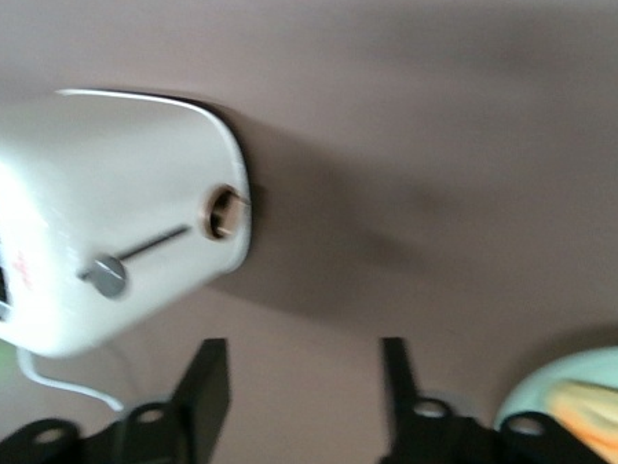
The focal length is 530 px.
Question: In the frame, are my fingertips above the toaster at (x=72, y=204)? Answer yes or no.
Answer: no

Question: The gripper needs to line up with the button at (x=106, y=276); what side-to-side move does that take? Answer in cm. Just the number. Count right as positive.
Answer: -11.3

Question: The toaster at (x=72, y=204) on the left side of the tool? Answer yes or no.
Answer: yes

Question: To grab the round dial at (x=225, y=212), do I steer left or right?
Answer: left

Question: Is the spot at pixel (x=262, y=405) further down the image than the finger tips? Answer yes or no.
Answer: yes

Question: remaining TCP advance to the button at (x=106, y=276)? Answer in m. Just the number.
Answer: 0.118

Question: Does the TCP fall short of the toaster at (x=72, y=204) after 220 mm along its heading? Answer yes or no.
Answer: no

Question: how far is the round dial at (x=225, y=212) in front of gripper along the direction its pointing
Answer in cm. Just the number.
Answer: 20.9

